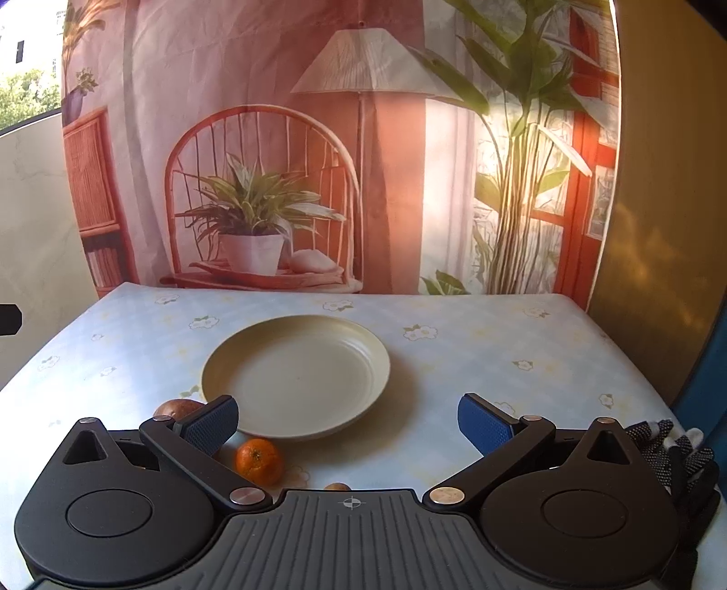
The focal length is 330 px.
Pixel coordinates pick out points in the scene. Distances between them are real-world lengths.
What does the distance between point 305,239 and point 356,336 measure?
0.964ft

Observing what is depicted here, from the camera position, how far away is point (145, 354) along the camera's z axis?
403 mm

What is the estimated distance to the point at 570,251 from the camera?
56.0cm

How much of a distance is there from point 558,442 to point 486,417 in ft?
0.11

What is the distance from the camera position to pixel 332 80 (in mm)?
464

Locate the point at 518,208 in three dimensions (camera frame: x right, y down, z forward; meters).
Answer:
(0.309, -0.197, 0.542)

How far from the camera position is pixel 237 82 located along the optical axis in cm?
47.1

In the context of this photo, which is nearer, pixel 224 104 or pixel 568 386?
pixel 568 386

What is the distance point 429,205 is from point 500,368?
332 mm

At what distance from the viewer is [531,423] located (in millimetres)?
83

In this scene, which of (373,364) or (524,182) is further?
(524,182)

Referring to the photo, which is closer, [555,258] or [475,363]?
[475,363]

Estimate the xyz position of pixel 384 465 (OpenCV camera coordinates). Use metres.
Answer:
(0.029, 0.123, 0.262)

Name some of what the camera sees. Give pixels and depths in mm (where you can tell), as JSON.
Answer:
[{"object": "brown round fruit", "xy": [175, 409]}, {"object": "mandarin", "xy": [258, 461], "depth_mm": 235}]

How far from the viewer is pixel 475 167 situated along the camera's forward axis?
0.52 metres

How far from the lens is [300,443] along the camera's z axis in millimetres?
286

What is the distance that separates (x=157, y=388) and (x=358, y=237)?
424 mm

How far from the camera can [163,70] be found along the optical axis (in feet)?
1.49
